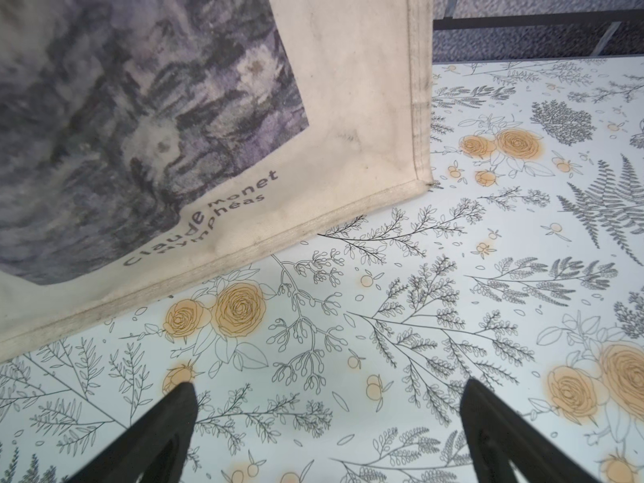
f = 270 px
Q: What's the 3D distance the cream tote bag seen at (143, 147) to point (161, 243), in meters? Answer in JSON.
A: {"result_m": 0.060}
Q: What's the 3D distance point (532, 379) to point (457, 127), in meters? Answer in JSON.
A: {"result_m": 0.220}
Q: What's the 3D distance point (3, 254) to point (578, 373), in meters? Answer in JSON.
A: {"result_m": 0.299}
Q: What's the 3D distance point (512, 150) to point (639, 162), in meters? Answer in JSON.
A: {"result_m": 0.108}
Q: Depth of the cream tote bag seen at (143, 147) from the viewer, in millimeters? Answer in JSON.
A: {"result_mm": 116}
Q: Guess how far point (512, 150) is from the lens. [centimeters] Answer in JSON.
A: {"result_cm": 25.8}
